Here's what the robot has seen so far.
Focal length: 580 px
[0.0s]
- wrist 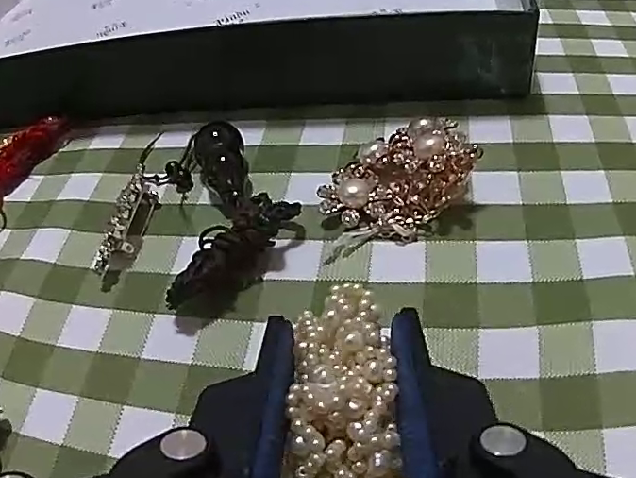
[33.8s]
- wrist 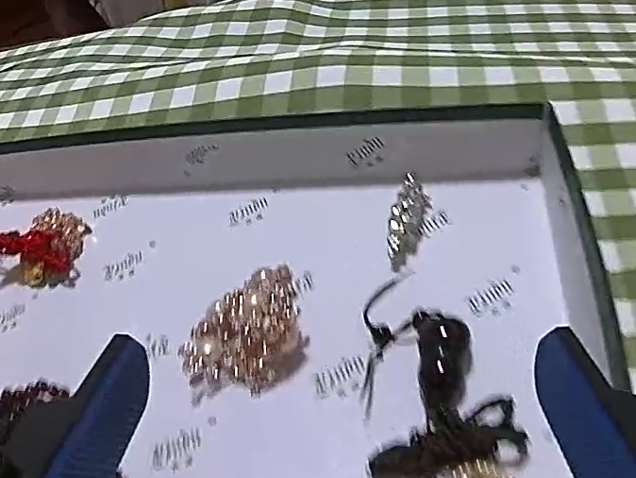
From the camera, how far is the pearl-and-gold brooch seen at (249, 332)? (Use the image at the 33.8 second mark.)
Around 201mm

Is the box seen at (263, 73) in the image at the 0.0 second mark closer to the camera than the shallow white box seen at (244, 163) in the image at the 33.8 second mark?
Yep

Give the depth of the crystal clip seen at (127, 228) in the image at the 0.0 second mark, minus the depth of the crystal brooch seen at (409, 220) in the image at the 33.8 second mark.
-52mm

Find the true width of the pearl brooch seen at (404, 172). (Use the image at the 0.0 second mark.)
Around 44mm

